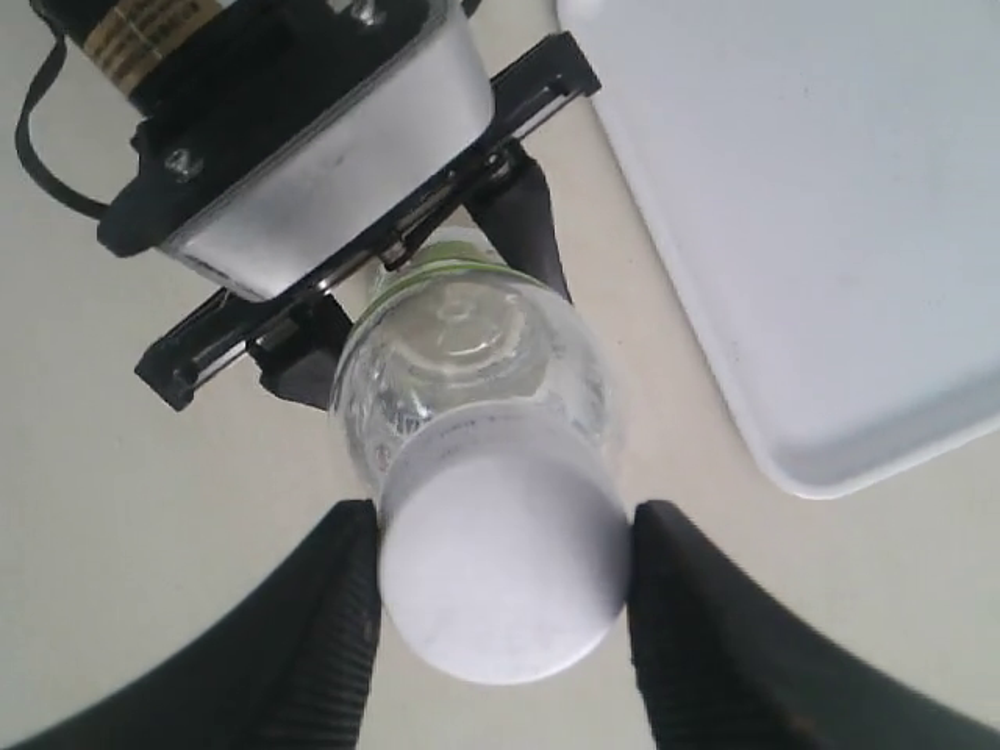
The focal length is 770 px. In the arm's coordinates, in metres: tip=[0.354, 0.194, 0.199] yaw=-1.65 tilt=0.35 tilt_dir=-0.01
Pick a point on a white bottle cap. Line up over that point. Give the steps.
White bottle cap: at (500, 564)
Where the gripper would land: (503, 417)
Offset right in the picture: about -0.002 m
Offset up in the picture: about 0.007 m (measured parallel to the ground, though from here the point appears below the landing spot)
Picture right, in the arm's axes = (cos(yaw), sin(yaw)) = (cos(-1.65), sin(-1.65)) = (-0.079, -0.997)
Picture up, in the arm's axes = (-sin(yaw), cos(yaw)) = (0.997, -0.079)
Move = offset right * picture right + offset up * picture up = -0.002 * (-0.079, -0.997) + 0.007 * (0.997, -0.079) = (0.007, 0.001) m
Goal = tip + move = (0.354, 0.194) + (0.007, 0.001) = (0.361, 0.195) m
Length of the move = sqrt(0.007^2 + 0.001^2) = 0.007 m
Lined up to begin with (within 0.02 m)? 0.007 < 0.02, so yes
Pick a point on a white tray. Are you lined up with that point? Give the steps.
White tray: at (813, 205)
Where the gripper would land: (503, 417)
Offset right in the picture: about 0.136 m
Offset up in the picture: about 0.097 m
Picture right, in the arm's axes = (cos(yaw), sin(yaw)) = (cos(-1.65), sin(-1.65)) = (-0.079, -0.997)
Picture up, in the arm's axes = (-sin(yaw), cos(yaw)) = (0.997, -0.079)
Move = offset right * picture right + offset up * picture up = 0.136 * (-0.079, -0.997) + 0.097 * (0.997, -0.079) = (0.086, -0.143) m
Goal = tip + move = (0.354, 0.194) + (0.086, -0.143) = (0.440, 0.051) m
Length of the move = sqrt(0.086^2 + (-0.143)^2) = 0.167 m
Lined up (within 0.02 m)? 0.167 >= 0.02, so no
